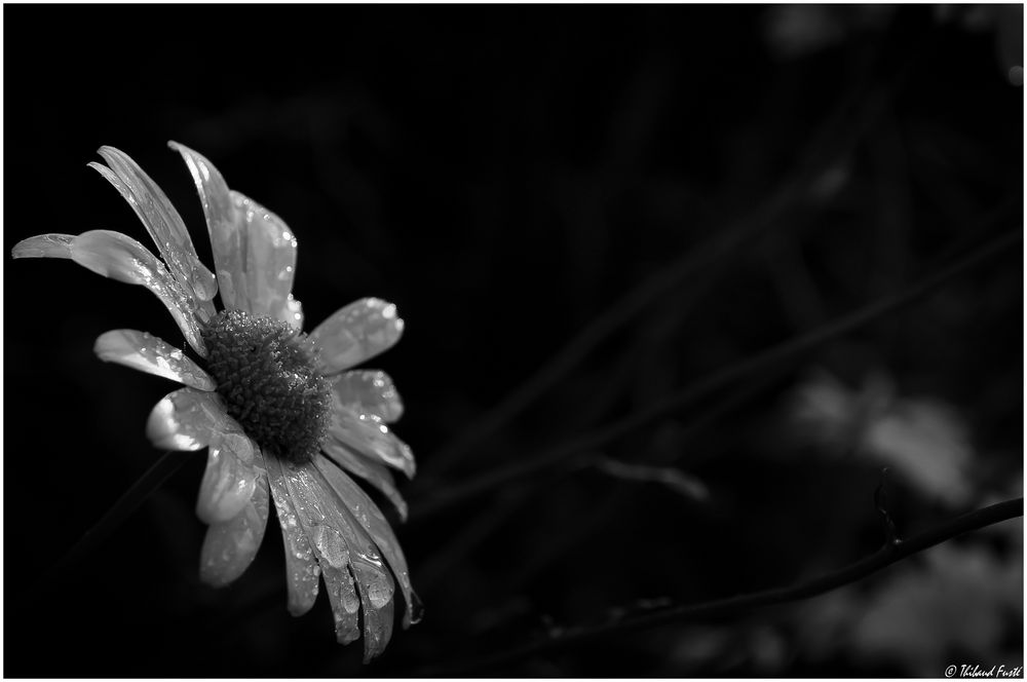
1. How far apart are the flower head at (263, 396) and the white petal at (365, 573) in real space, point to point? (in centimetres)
1.8
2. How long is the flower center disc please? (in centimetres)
1.5
